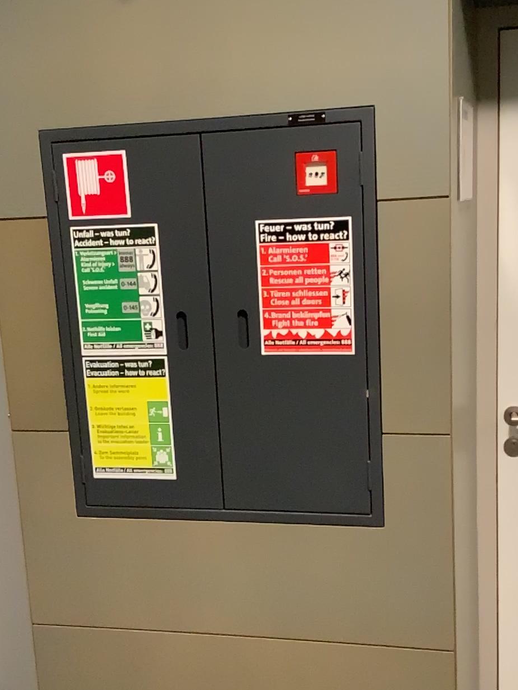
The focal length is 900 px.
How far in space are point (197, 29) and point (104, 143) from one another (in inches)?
12.4

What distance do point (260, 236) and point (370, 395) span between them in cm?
42

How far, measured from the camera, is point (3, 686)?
2.91 meters

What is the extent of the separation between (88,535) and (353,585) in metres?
0.66

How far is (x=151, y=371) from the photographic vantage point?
6.78 feet

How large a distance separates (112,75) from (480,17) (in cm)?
93

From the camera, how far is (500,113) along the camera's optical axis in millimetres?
2259

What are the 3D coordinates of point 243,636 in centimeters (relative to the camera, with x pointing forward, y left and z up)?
(213, 4, -70)

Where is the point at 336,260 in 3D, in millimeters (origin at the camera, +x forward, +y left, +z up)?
(1924, -166, 179)

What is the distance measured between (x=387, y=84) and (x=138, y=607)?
1.34 metres

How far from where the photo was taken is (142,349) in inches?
81.1

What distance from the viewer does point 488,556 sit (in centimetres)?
247

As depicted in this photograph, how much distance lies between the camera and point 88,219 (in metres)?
2.03

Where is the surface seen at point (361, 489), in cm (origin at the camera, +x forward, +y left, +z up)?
(200, -23, -32)

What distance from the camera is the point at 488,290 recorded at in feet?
7.70

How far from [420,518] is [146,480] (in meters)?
0.65

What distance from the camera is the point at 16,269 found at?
6.73 ft

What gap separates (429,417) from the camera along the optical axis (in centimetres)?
200
